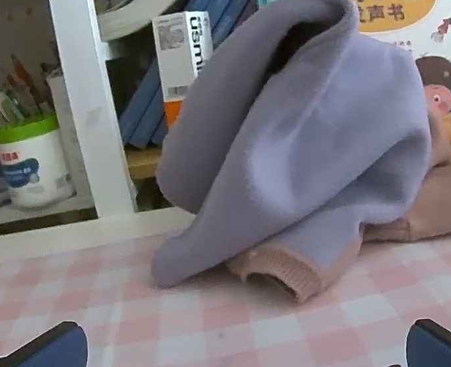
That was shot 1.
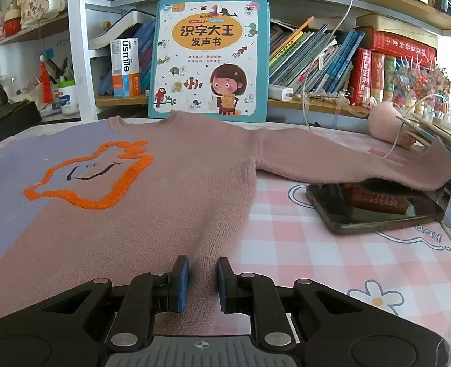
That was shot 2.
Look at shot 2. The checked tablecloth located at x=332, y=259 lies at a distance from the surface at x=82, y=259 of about 6.8 inches.
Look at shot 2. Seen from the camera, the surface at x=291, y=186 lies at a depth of 10.7 inches.
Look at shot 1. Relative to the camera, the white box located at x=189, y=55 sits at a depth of 18.5 inches.
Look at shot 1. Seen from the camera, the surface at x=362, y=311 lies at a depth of 10.1 inches.
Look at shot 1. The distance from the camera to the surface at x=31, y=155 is 20.9 inches.
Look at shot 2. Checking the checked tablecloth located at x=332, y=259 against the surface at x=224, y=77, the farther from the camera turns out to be the surface at x=224, y=77.
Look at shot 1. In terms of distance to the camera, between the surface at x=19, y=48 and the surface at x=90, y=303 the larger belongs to the surface at x=19, y=48.
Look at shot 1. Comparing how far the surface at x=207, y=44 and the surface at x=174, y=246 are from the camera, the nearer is the surface at x=174, y=246.
